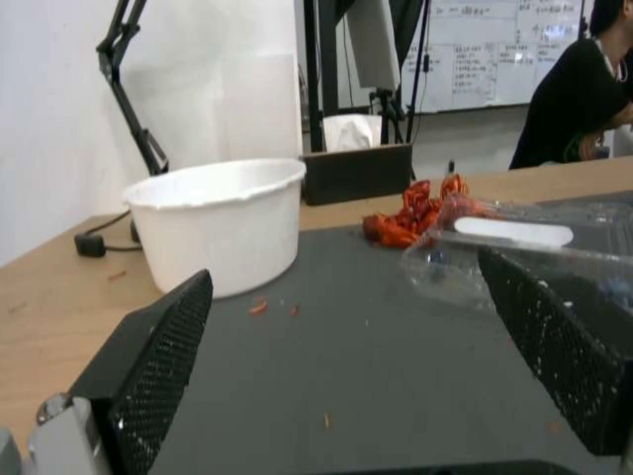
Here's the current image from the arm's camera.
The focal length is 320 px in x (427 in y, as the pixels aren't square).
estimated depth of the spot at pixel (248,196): 12.6 inches
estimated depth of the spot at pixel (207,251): 13.0 inches
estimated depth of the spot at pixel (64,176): 27.4 inches
